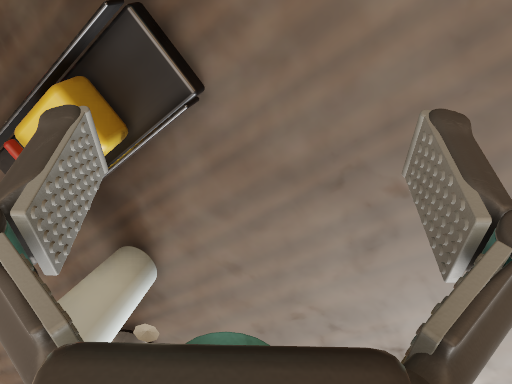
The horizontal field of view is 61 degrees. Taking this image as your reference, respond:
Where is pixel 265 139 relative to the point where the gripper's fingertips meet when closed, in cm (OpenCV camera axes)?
(0.6, -1.4, 12.0)

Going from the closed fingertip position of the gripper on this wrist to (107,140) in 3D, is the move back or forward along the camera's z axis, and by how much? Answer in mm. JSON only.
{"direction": "forward", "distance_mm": 111}

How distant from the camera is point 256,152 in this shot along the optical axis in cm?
26.2

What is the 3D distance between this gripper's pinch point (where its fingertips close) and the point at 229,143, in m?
0.131

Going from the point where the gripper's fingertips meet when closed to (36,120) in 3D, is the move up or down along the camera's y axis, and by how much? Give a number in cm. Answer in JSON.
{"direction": "up", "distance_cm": 2.5}

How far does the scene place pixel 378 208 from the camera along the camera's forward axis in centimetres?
25.3

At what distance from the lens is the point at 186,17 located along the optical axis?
0.776ft

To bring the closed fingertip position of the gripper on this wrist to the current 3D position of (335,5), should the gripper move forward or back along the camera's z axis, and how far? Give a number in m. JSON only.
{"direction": "forward", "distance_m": 0.074}

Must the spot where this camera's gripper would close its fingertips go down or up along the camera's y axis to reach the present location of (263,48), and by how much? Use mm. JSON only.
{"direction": "up", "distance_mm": 60}

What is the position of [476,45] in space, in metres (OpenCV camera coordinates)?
(0.100, -0.067, 0.198)

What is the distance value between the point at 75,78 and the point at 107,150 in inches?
1.75

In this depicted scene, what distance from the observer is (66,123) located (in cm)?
11.9

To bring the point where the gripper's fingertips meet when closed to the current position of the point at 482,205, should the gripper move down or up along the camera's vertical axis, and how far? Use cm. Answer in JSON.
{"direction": "down", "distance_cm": 2.0}

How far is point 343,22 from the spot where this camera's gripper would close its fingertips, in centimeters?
11.0

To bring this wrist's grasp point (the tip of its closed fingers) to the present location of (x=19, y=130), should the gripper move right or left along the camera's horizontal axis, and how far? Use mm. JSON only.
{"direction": "left", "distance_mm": 140}

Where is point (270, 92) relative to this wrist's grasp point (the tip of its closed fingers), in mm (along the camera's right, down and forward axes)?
(9, -39, 106)

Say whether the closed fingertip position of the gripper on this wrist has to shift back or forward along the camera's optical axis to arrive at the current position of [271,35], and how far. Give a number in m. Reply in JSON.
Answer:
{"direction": "forward", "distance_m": 0.091}

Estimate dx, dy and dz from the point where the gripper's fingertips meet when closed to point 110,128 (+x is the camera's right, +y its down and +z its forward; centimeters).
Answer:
(-8.4, -2.0, 11.6)

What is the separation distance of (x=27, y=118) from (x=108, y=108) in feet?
0.151
